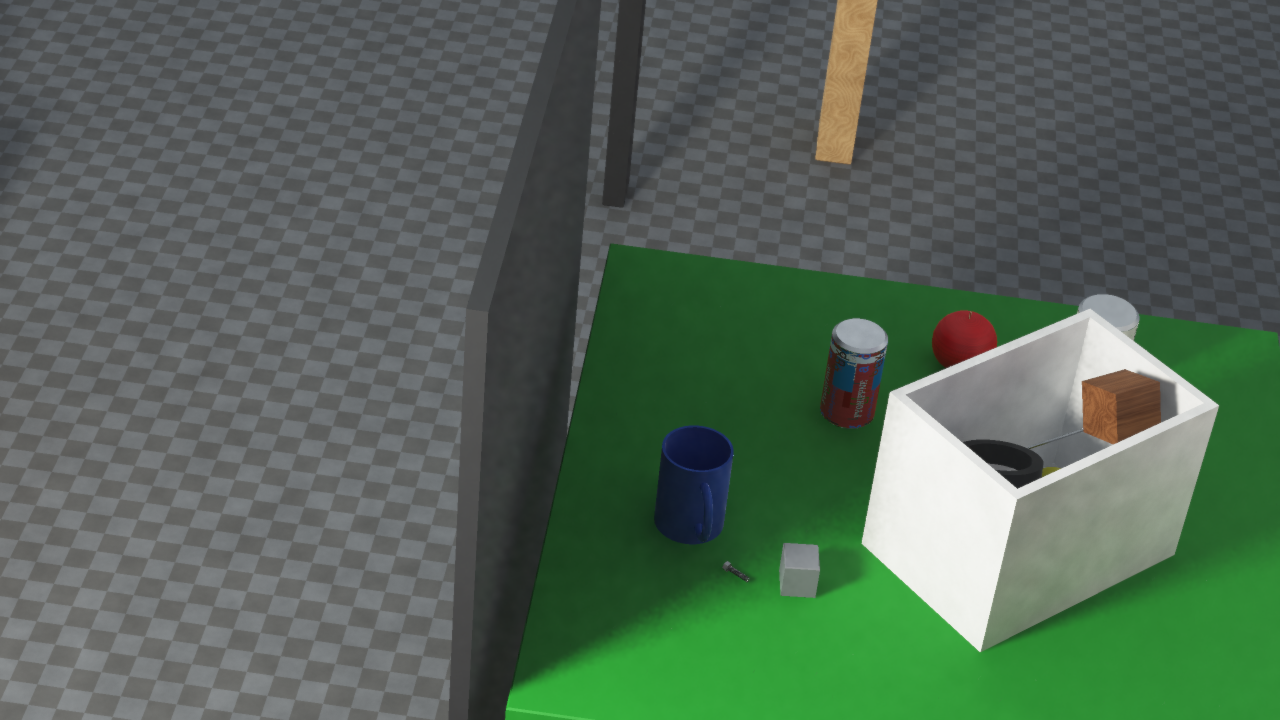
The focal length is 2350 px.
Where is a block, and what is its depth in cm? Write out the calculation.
Position in the image: (799, 570)
Edge pixels: (797, 596), (801, 544)
Apparent size = sqrt((801 - 797)^2 + (596 - 544)^2) = 52 px
Actual size: about 5.7 cm
Depth = focal length * actual size / apparent size = 2350 * 5.7 / 52 = 257.6 cm
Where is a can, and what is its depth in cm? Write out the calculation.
Position in the image: (853, 373)
Edge pixels: (844, 428), (863, 319)
Apparent size = sqrt((863 - 844)^2 + (428 - 319)^2) = 111 px
Actual size: about 13.4 cm
Depth = focal length * actual size / apparent size = 2350 * 13.4 / 111 = 283.7 cm
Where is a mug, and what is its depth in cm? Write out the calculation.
Position in the image: (693, 484)
Edge pixels: (686, 543), (700, 426)
Apparent size = sqrt((700 - 686)^2 + (543 - 426)^2) = 118 px
Actual size: about 13.2 cm
Depth = focal length * actual size / apparent size = 2350 * 13.2 / 118 = 262.9 cm
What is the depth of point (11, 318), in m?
3.985
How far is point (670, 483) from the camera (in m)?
2.590
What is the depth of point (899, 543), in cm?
259.3
